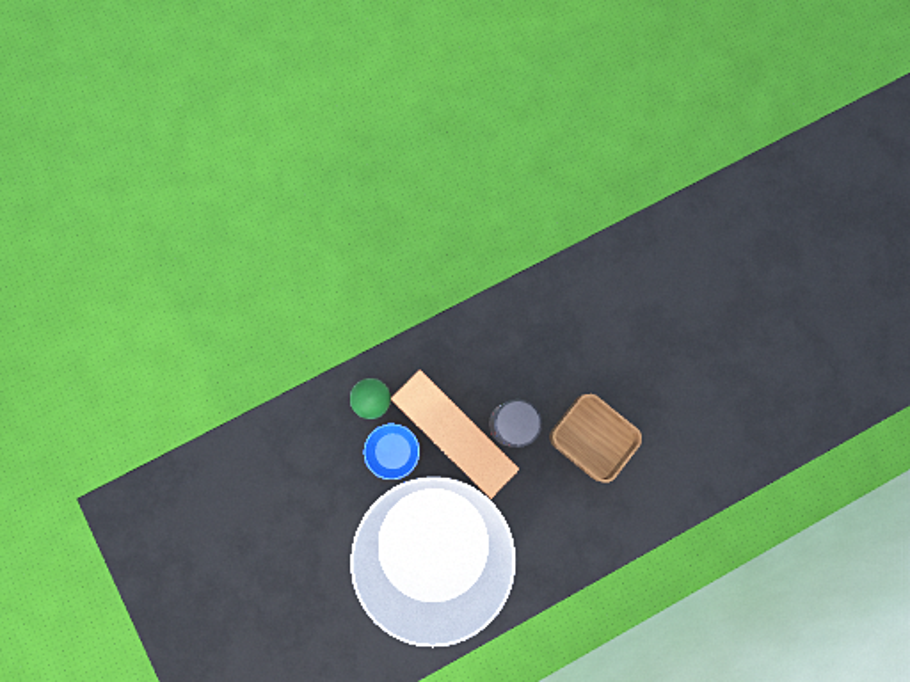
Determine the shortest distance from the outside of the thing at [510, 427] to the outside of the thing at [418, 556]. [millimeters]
84

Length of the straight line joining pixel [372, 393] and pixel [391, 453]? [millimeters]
116

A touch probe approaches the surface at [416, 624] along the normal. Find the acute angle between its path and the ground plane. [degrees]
8

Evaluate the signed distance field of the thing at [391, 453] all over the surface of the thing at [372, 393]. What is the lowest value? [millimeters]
16

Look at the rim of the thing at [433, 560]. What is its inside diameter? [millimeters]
229

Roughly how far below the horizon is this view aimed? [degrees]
82

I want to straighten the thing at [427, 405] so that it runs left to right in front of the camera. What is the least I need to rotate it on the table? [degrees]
45

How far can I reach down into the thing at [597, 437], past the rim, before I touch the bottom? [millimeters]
32

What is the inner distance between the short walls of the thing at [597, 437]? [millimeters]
116

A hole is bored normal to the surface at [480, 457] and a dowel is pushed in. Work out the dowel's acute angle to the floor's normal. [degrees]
0

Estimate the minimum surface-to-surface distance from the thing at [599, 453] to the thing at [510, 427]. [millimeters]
31

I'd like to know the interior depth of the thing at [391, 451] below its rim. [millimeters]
33

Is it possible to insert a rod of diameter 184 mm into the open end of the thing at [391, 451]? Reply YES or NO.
NO

